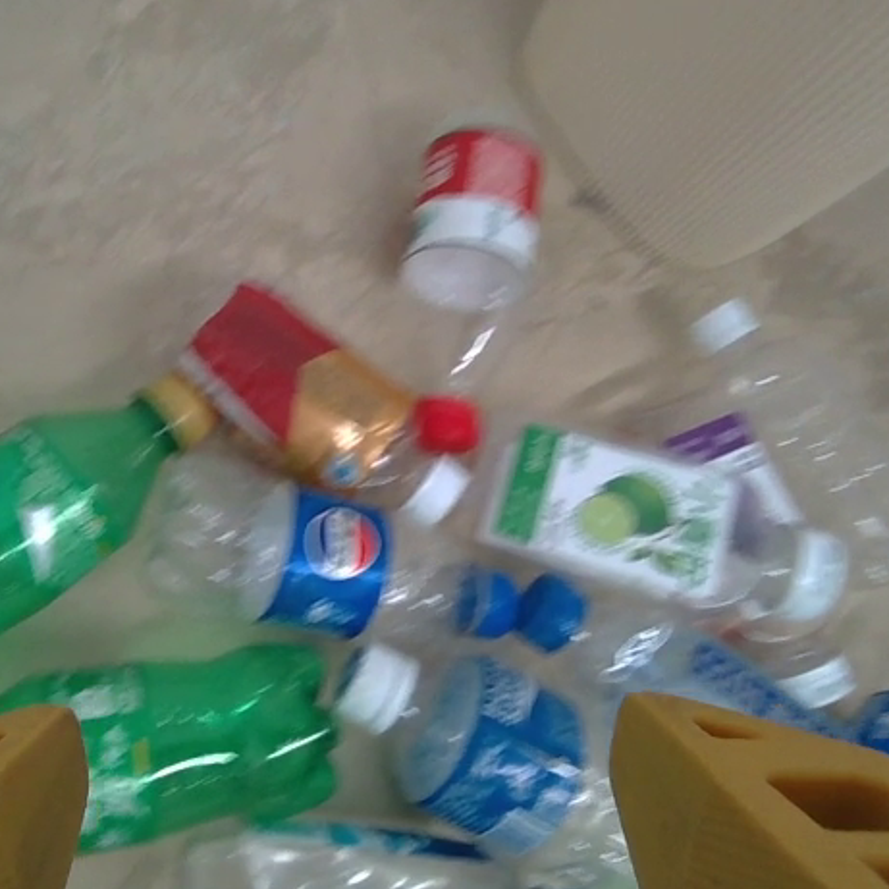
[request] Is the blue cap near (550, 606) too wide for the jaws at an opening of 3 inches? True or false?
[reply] False.
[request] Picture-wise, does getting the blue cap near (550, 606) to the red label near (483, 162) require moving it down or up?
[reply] Up.
